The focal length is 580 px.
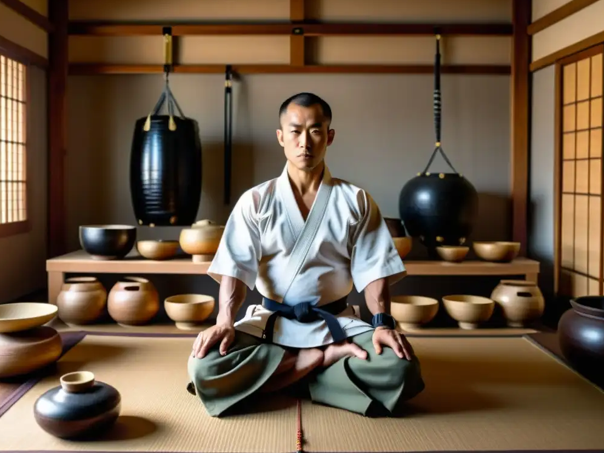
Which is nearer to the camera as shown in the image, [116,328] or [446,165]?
[116,328]

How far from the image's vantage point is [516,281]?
3935 millimetres

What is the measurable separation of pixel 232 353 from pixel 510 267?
2.41 meters

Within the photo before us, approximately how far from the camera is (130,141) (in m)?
4.65

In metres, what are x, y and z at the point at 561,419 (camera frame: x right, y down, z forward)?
(0.99, 0.73, 2.22)

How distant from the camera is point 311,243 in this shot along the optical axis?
2473 millimetres

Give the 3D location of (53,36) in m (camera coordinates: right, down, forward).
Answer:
(-1.91, -1.46, 4.49)

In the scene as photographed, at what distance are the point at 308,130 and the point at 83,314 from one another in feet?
7.03

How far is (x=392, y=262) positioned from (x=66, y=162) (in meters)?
3.10

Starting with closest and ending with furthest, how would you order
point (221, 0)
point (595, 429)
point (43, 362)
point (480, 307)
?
point (595, 429) < point (43, 362) < point (480, 307) < point (221, 0)

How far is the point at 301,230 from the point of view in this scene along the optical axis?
249 centimetres

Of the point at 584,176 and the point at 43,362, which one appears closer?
the point at 43,362

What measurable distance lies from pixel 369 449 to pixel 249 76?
10.9 ft

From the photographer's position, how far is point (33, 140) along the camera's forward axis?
4.36 metres

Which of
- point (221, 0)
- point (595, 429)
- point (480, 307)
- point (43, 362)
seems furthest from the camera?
point (221, 0)

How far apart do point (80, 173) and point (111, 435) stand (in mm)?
3050

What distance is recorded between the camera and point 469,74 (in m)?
4.61

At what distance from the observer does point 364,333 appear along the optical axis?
2422 millimetres

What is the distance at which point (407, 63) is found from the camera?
4590mm

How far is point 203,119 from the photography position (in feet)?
15.2

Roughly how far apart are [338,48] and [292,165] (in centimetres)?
235

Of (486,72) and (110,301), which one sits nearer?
(110,301)

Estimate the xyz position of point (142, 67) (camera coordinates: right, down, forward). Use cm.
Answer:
(-124, -123, 454)
